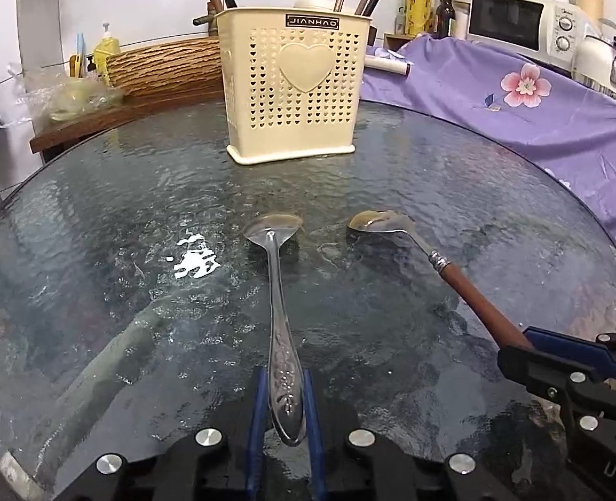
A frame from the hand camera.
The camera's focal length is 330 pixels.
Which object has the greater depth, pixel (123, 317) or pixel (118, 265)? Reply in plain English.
Seen from the camera, of pixel (123, 317) and pixel (118, 265) the further one is pixel (118, 265).

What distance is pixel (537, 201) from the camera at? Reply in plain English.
Pixel (537, 201) sits 325 millimeters from the camera.

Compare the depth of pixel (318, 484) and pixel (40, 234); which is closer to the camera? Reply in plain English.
Between pixel (318, 484) and pixel (40, 234), the one more in the foreground is pixel (318, 484).

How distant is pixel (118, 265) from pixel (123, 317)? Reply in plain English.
As the crow flies, pixel (123, 317) to pixel (118, 265) is 50 millimeters.

